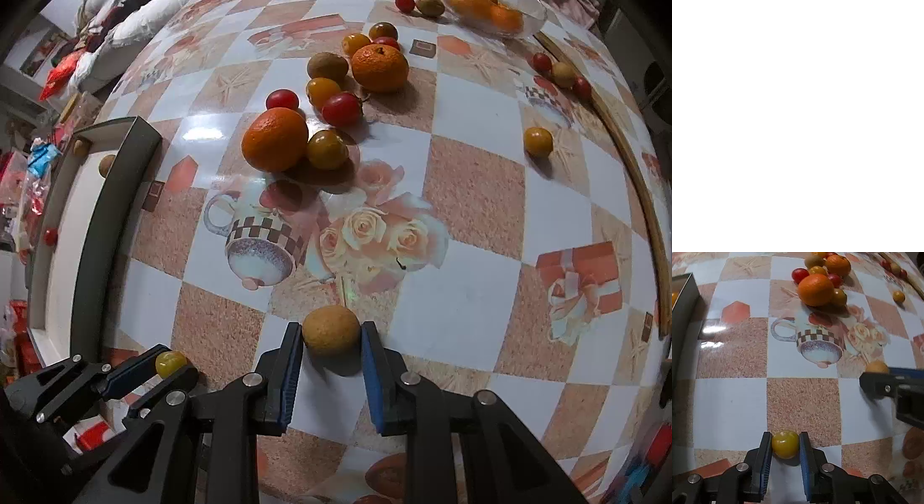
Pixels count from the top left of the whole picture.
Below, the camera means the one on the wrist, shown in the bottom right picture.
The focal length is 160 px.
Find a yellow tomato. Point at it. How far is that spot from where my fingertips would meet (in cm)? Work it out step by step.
Where the fingertips would meet: at (785, 437), depth ≈ 13.1 cm
Yellow tomato: at (785, 443), depth ≈ 10.7 cm
Ahead = object depth − fingertip depth = 10.7 − 13.1 = -2.4 cm
Right of the fingertips ≈ 0.0 cm
Down from the fingertips ≈ -0.2 cm
Distance = √(ahead² + right² + down²) = √((-2.4)² + 0.0² + (-0.2)²) = 2.4 cm
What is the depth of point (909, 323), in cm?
17.9
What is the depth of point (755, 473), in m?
0.073
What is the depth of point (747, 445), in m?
0.125
